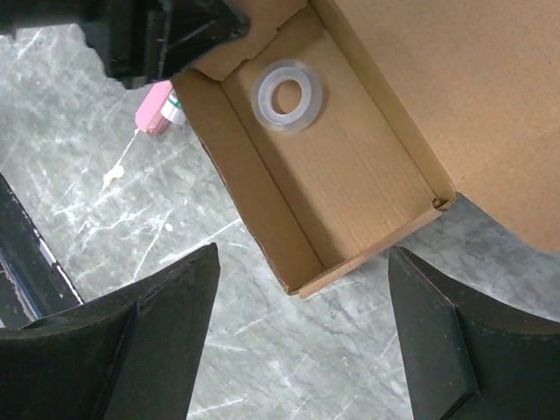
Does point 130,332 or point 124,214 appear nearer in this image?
point 130,332

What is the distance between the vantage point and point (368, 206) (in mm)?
244

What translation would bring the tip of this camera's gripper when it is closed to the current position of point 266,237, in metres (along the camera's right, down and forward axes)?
(-0.017, -0.001, 0.087)

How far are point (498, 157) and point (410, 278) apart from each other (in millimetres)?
88

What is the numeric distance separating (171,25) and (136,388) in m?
0.180

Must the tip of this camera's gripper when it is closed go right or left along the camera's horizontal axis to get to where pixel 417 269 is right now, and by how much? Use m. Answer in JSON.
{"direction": "right", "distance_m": 0.031}

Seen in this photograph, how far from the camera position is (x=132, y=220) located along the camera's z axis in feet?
1.170

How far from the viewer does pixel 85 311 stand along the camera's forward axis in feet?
0.289

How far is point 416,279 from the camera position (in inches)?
4.10

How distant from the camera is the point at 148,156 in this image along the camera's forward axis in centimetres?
34.4

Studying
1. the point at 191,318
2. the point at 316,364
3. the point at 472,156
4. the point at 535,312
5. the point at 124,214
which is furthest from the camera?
the point at 124,214

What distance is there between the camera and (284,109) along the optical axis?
0.271m

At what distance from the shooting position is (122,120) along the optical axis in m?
0.360

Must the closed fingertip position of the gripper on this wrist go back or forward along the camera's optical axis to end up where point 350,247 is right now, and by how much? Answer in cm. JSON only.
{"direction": "forward", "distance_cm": 10.2}

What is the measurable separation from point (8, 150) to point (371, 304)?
1.435 feet

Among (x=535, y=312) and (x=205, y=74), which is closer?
(x=535, y=312)

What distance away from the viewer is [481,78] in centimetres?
16.2

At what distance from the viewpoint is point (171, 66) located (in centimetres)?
22.0

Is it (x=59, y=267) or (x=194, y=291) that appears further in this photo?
(x=59, y=267)

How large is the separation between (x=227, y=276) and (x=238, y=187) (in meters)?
0.090

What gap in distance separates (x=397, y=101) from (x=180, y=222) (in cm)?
21.0

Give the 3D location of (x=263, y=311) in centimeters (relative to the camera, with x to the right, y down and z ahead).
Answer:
(-1.2, 7.7, 28.9)

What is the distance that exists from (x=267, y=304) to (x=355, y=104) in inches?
6.18

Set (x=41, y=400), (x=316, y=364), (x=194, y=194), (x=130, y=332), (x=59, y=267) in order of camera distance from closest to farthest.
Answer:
(x=41, y=400), (x=130, y=332), (x=316, y=364), (x=194, y=194), (x=59, y=267)

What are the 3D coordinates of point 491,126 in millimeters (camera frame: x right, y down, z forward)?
(95, -38, 161)

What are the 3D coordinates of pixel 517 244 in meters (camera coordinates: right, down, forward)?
(0.135, 0.020, 0.203)

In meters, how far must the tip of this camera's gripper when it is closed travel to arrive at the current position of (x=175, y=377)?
0.063
